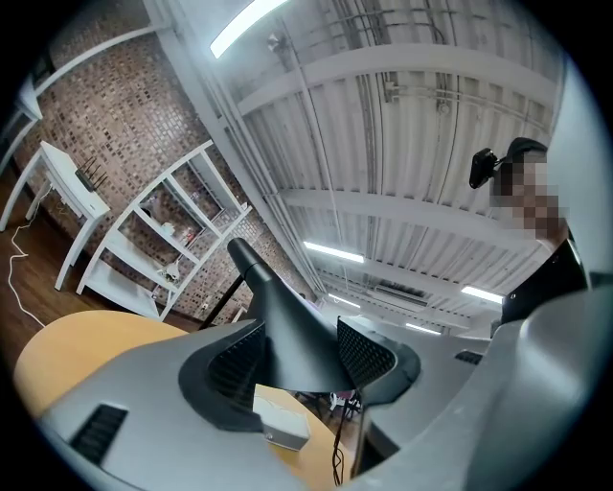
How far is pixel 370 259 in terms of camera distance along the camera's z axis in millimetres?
3048

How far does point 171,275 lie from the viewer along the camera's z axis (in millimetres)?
1235

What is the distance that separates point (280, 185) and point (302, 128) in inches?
49.69

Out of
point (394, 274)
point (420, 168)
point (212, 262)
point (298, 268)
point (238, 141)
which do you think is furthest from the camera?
point (298, 268)

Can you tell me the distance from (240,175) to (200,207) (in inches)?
34.09

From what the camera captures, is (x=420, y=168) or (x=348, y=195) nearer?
(x=420, y=168)

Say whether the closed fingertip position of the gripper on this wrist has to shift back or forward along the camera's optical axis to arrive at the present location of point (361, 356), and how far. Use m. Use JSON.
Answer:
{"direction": "back", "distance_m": 0.033}

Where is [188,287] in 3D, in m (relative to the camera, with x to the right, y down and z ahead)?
(-1.841, 0.697, 1.874)

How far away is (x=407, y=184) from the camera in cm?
148.3

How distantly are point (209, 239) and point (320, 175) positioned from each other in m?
2.010

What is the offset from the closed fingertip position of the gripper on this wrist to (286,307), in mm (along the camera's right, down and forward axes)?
(-25, 7, 19)

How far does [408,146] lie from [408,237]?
1416 mm

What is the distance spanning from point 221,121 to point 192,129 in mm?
455

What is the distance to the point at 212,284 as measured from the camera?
2227 millimetres

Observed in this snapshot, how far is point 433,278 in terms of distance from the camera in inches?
89.49

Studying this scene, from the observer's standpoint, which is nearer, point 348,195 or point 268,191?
point 348,195

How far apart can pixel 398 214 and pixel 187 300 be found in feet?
10.959

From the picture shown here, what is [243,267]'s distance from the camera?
199 mm

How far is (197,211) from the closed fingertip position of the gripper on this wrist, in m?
1.685

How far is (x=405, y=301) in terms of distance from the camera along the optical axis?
2.987 metres

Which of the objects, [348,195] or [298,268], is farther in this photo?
[298,268]

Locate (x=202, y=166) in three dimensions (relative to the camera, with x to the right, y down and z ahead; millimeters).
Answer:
(-1192, -901, 1366)

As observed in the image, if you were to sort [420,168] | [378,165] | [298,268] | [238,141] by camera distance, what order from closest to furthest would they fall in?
[420,168], [378,165], [238,141], [298,268]

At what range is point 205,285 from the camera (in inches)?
83.75

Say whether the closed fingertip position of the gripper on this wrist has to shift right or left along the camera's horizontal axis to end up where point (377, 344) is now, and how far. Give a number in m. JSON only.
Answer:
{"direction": "right", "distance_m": 0.033}

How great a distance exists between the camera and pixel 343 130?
4.618 feet

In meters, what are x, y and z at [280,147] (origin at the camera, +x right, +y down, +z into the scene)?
(-0.383, -1.517, 2.019)
